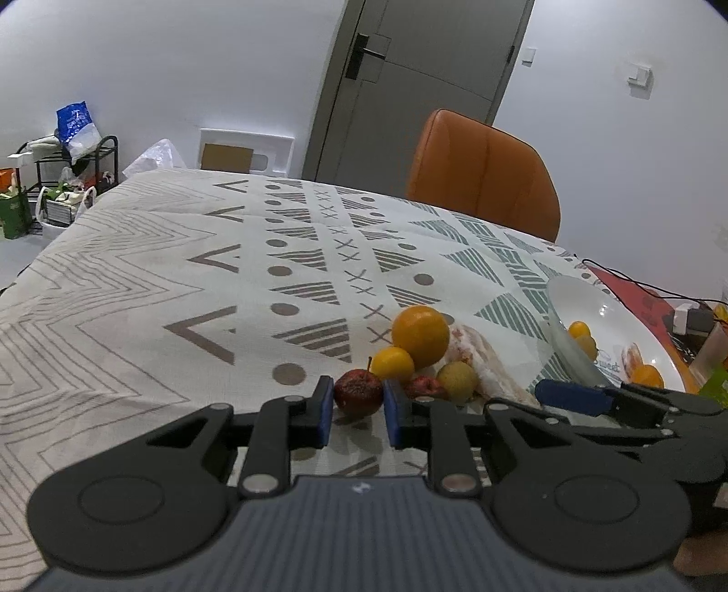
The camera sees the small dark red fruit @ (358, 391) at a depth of 5.7 inches.
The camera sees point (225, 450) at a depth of 3.2 inches.
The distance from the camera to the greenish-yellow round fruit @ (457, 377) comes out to 7.5 inches.
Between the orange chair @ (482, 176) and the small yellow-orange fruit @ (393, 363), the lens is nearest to the small yellow-orange fruit.
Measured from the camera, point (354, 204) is 16.3 inches away.
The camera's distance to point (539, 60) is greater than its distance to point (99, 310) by 37.8 inches.
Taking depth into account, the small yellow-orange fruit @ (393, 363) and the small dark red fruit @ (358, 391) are 1.8 inches apart.
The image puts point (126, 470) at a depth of 2.1 inches.
